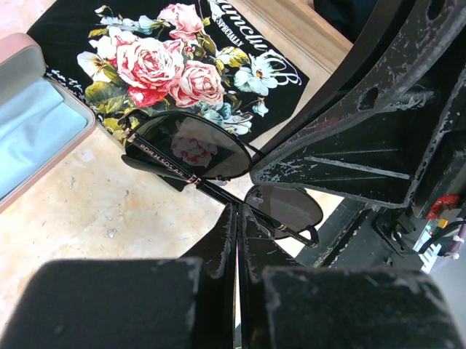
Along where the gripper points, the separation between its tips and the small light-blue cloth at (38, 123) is fourteen centimetres.
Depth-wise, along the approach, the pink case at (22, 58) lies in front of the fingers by fourteen centimetres.
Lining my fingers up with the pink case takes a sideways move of eighteen centimetres to the left.
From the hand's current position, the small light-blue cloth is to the left.
